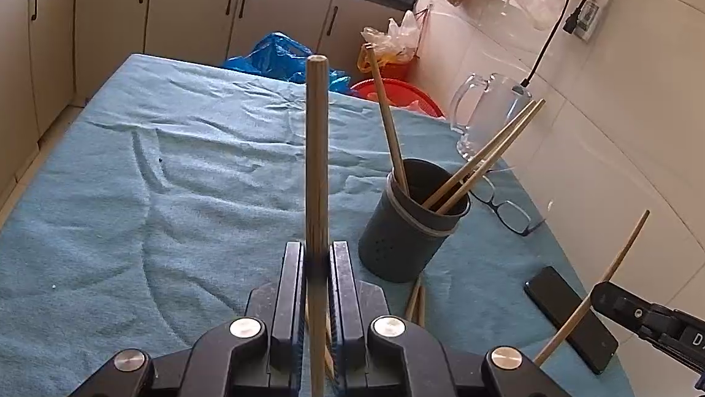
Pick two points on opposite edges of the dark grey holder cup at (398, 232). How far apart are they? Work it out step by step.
Physical size ≈ 12.6 cm
Edges: (369, 270), (446, 170)
Size in pixels = √((446 − 369)² + (270 − 170)²) = 126 px
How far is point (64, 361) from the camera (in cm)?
19.5
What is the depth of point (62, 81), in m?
1.360
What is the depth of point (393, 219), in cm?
32.9
